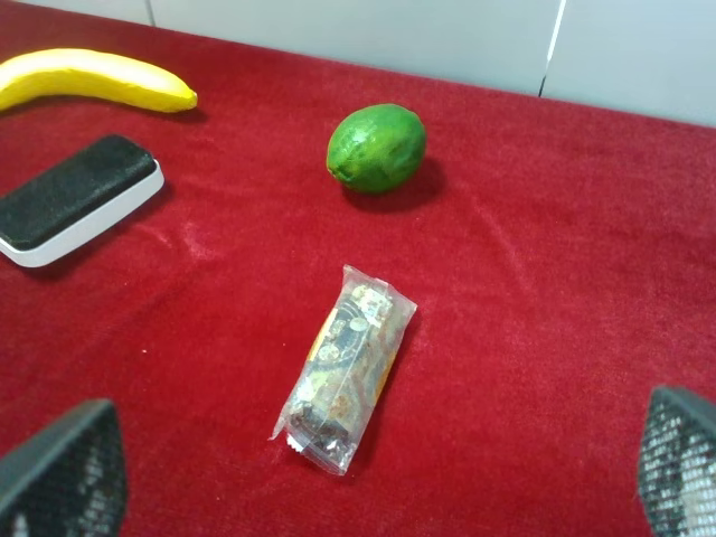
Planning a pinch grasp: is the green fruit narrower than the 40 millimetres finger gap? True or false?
false

